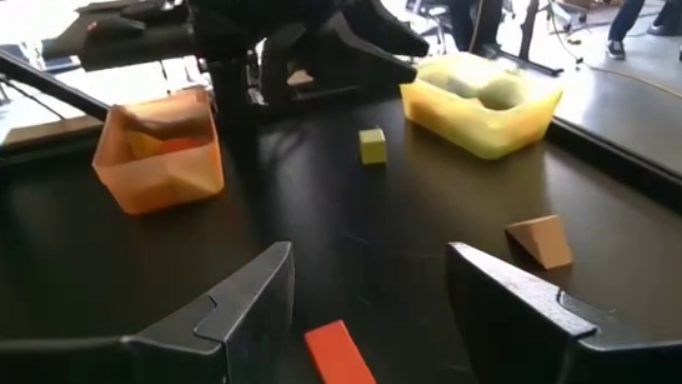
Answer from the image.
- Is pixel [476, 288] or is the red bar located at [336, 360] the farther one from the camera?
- The red bar located at [336, 360]
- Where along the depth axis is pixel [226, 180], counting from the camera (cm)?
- About 49.2 cm
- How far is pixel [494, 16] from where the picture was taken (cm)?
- About 261.5 cm
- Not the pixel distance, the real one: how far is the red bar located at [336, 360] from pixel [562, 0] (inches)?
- About 167.5 in
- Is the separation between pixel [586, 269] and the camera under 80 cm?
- Yep
